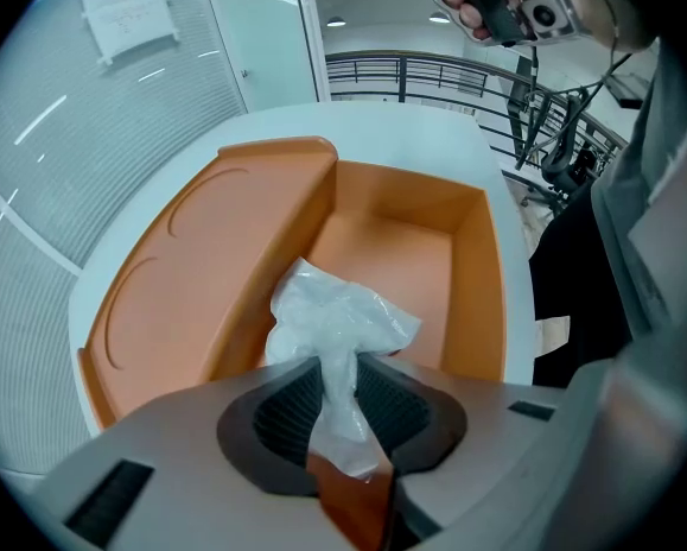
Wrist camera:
How far does point (375, 283) lie from the point of view of this shot? Use a full sentence.
Point (375, 283) sits 13.9cm from the camera.
Which object lies further away from the lens, the box floor located at (400, 248) or point (264, 177)? Use a full sentence.
Checking the box floor located at (400, 248) against point (264, 177), the farther from the camera turns out to be the box floor located at (400, 248).
Which is the far one, point (351, 325) or point (196, 169)? Use a full sentence.
Between point (351, 325) and point (196, 169), the one lying at greater depth is point (196, 169).
